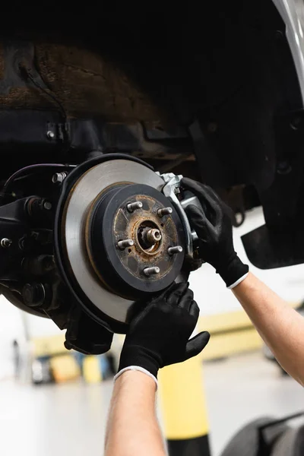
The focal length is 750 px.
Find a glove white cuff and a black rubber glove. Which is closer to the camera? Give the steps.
Glove white cuff: at (136, 369), depth ≈ 122.8 cm
Black rubber glove: at (214, 232), depth ≈ 137.0 cm
Compare the depths: 122.8 < 137.0
Closer to the camera: glove white cuff
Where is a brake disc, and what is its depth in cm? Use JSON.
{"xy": [117, 239], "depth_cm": 124.3}
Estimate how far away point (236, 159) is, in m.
1.75
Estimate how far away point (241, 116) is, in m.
1.70
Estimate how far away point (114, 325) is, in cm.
128.3
